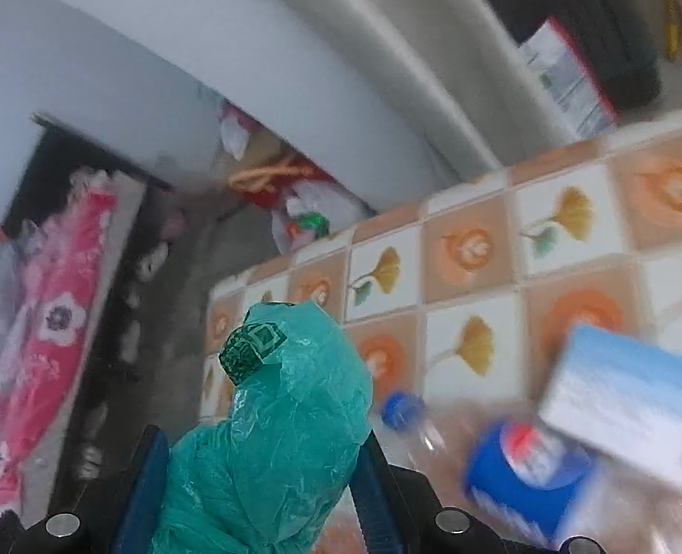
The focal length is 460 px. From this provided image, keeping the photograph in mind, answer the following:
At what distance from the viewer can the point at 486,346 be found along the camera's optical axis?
36.1 cm

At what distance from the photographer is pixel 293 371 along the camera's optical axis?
0.104m

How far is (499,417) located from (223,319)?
1.484 ft

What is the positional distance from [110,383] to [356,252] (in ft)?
6.773

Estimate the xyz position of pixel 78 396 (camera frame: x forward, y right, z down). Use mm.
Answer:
(1820, -1212, 540)

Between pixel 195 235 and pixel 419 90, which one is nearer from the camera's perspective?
pixel 419 90

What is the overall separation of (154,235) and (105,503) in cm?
265.2

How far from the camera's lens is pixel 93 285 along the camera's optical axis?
1992 mm

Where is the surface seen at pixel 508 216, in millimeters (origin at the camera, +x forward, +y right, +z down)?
(394, 153, -57)

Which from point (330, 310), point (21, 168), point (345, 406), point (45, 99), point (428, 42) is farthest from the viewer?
point (21, 168)

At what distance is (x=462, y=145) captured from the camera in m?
0.895

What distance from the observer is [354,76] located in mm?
846

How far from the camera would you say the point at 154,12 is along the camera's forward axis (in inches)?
28.64

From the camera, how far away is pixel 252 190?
1.248 metres

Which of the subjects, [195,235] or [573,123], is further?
[195,235]

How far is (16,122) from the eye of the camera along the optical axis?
1.889 meters

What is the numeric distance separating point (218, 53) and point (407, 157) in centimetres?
47.9

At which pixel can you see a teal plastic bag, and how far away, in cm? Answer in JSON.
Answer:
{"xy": [265, 468], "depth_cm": 9.6}
